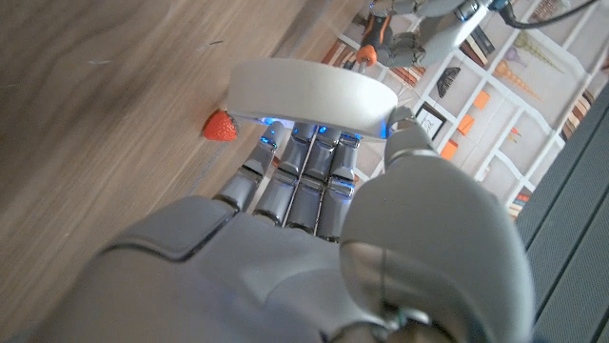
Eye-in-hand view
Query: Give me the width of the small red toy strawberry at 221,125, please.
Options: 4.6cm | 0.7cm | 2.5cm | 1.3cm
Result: 4.6cm
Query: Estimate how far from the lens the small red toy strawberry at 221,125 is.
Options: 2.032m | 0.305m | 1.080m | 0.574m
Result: 0.305m
